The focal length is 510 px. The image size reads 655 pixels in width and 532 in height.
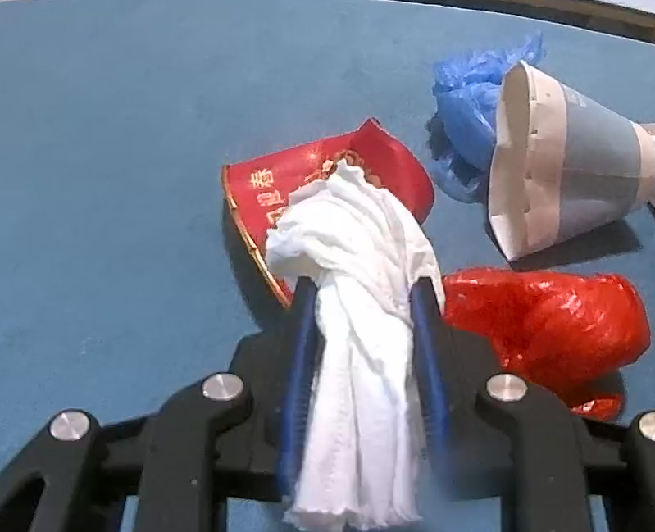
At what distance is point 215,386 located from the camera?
0.272 feet

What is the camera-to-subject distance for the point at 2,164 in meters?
0.27

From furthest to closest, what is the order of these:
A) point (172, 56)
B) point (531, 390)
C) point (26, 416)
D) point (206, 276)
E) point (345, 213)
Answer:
point (172, 56) → point (206, 276) → point (26, 416) → point (345, 213) → point (531, 390)

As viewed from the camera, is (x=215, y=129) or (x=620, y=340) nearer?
(x=620, y=340)

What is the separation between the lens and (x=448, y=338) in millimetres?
96

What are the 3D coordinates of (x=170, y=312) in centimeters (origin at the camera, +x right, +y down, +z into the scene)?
(-6.4, 2.1, 20.0)

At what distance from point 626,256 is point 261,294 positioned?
0.17m

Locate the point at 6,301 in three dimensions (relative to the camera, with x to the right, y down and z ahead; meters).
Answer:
(-0.149, 0.023, 0.201)

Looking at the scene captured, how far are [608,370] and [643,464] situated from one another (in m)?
0.10

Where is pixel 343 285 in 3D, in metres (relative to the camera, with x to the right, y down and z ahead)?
(0.003, 0.004, 0.113)

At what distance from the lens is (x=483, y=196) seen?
244mm

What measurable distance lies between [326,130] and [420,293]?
19.4cm

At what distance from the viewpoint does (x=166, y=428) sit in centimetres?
7.3

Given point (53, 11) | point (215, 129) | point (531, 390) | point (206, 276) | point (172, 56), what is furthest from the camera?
point (53, 11)

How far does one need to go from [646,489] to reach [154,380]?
164 millimetres

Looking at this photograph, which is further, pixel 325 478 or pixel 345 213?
pixel 345 213

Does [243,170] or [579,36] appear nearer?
[243,170]

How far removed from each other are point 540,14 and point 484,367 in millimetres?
559

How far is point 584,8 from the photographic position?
47.9 cm

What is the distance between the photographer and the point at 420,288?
0.372 ft

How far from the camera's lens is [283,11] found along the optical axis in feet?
1.36

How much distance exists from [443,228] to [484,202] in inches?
1.18

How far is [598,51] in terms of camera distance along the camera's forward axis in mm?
369
